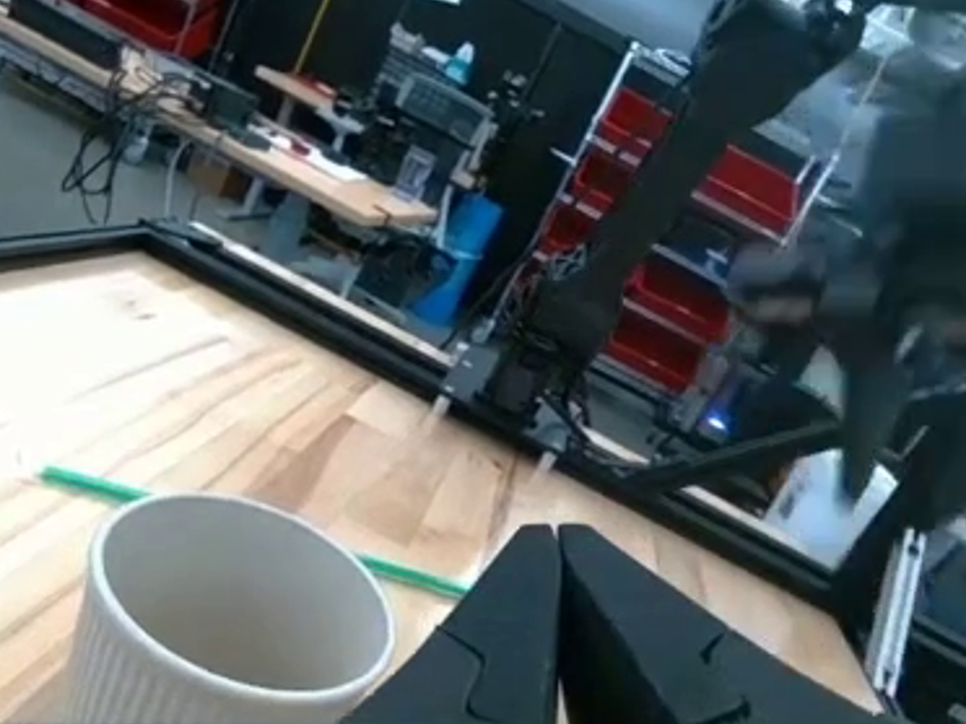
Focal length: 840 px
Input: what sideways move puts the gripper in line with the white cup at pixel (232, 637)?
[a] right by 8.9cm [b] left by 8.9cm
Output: b
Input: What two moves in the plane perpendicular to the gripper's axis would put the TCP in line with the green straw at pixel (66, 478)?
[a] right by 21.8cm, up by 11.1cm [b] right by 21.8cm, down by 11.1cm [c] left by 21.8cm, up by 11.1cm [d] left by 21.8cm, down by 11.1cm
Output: d
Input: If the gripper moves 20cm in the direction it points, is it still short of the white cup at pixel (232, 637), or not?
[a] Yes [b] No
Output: b
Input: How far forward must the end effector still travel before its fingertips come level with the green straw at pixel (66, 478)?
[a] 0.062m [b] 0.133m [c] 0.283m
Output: c
